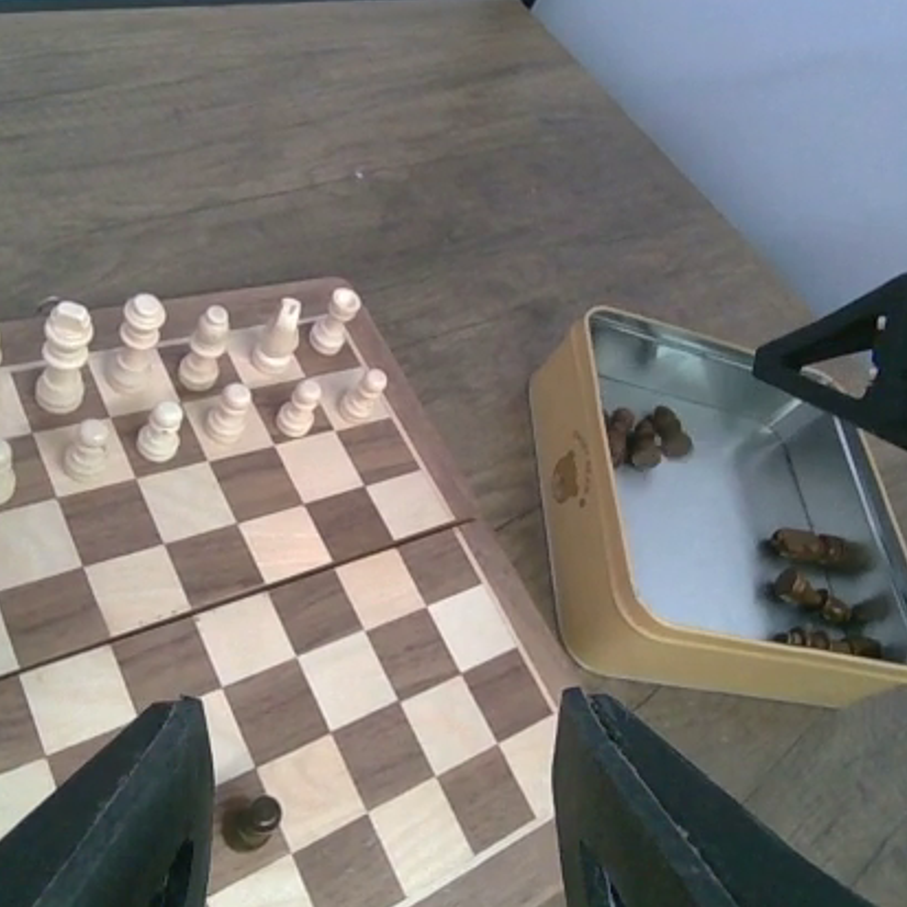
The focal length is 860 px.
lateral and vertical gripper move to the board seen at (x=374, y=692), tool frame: left: 0.3cm / down: 15.3cm
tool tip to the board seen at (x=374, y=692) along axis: 18.2cm
